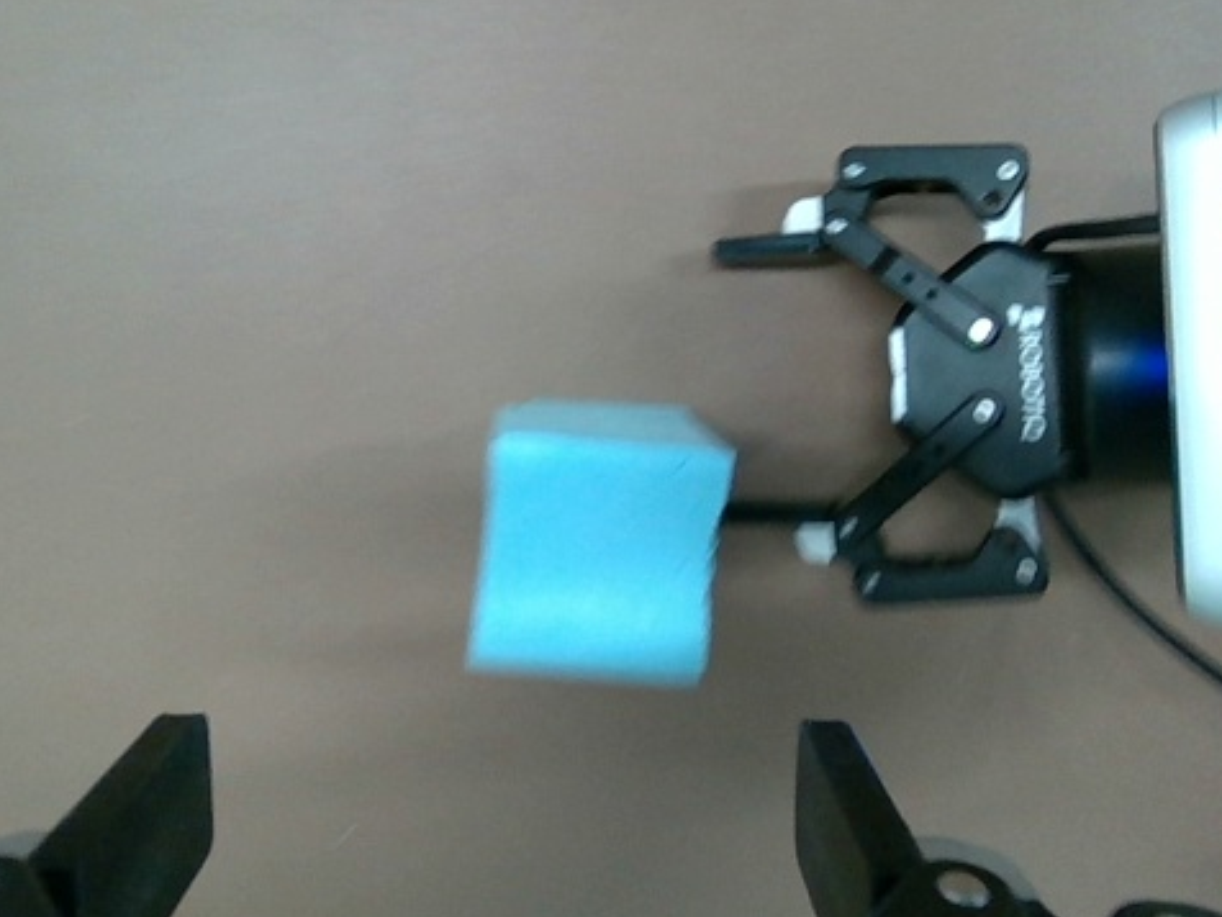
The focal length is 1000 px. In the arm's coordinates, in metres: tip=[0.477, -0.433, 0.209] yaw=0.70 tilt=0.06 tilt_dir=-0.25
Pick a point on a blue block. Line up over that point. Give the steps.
Blue block: pixel (604, 489)
Where the gripper would land: (518, 559)
Error right in the image ≈ 0.023 m
Error up in the image ≈ 0.018 m
Image right, in the arm's axes = (cos(yaw), sin(yaw)) = (cos(0.70), sin(0.70)) = (0.765, 0.644)
Image up, in the arm's axes = (-sin(yaw), cos(yaw)) = (-0.644, 0.765)
Move = error right × image right + error up × image up = 0.023 × (0.765, 0.644) + 0.018 × (-0.644, 0.765) = (0.006, 0.029) m
Target = tip + move = (0.477, -0.433) + (0.006, 0.029) = (0.483, -0.404) m
Length of the move = √(0.006² + 0.029²) = 0.030 m
Already lined up (within 0.02 m)? 0.030 ≥ 0.02, so no
